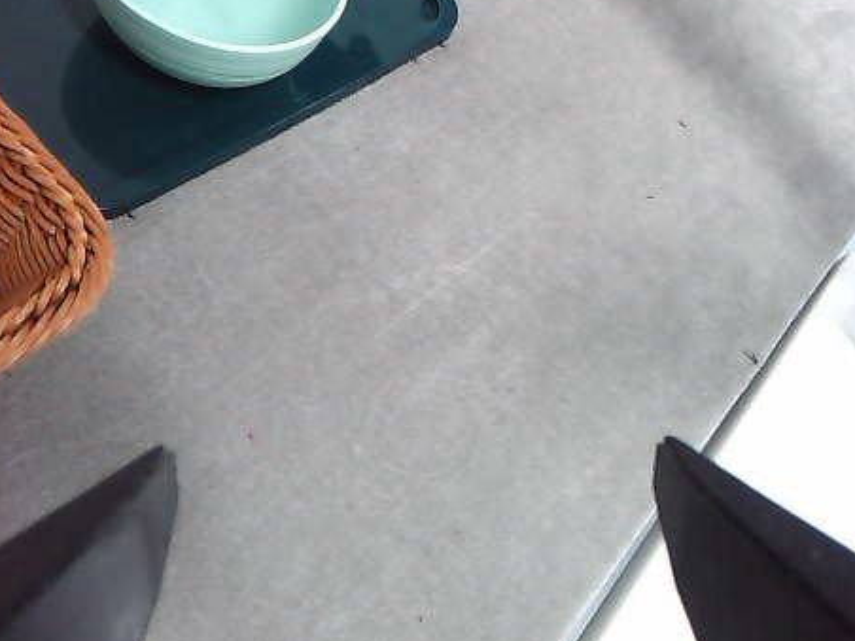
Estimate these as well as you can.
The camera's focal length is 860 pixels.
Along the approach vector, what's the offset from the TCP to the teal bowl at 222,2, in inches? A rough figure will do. Still 14 inches.
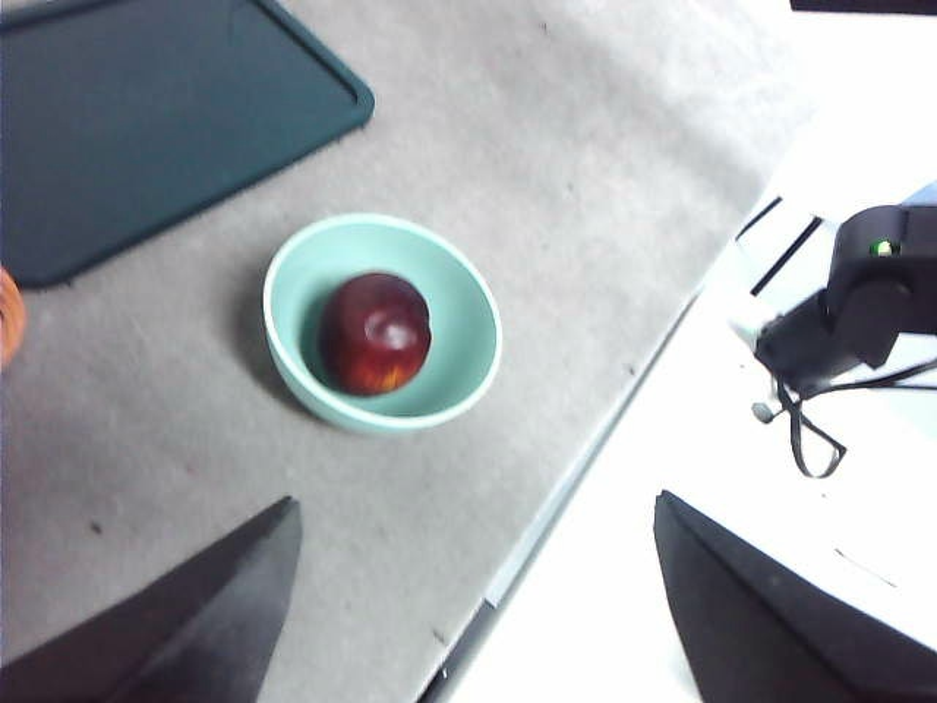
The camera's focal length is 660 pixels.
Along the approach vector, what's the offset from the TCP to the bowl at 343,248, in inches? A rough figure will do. Still 10 inches.
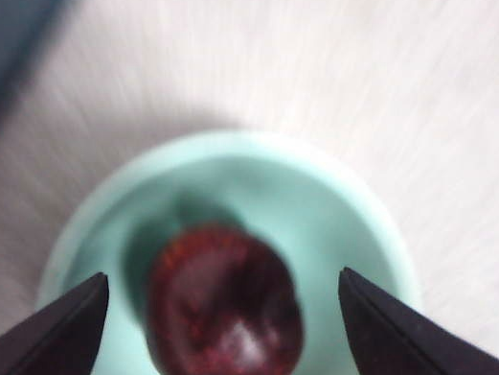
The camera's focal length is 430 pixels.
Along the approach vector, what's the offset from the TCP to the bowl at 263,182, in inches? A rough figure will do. Still 2 inches.
